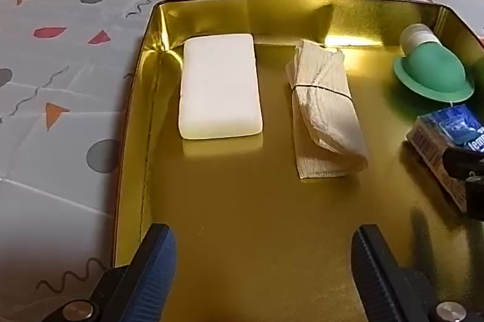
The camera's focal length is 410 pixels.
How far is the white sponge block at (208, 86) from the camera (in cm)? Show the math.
Real size: about 5.6 cm
Opposite edges: (181, 89), (257, 83)
Size in pixels = sqrt((257 - 181)^2 + (89 - 83)^2) = 76 px
Distance from the camera = focal length * real size / size in pixels = 410 * 5.6 / 76 = 30.2 cm
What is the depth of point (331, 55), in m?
0.307
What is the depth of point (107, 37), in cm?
36.9
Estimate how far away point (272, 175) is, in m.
0.266
